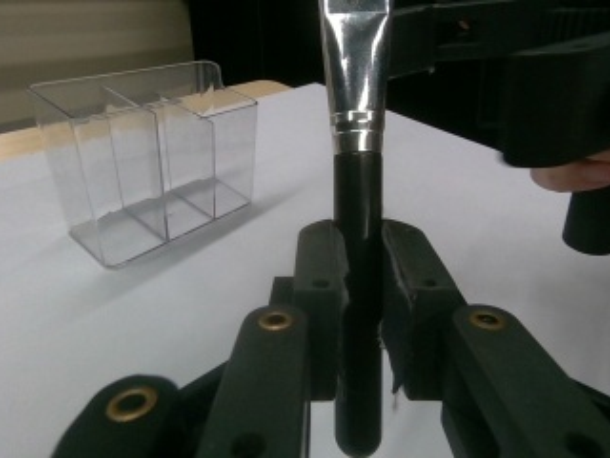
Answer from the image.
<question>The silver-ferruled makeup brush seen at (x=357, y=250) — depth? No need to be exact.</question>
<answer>0.09 meters</answer>
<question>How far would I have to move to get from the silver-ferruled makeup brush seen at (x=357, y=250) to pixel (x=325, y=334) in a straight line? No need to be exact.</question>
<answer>0.02 meters</answer>
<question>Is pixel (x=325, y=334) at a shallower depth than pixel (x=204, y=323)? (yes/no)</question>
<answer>yes</answer>
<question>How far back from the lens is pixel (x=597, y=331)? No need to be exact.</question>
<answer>0.27 meters</answer>
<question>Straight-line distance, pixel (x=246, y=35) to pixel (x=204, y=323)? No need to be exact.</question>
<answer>1.17 meters</answer>
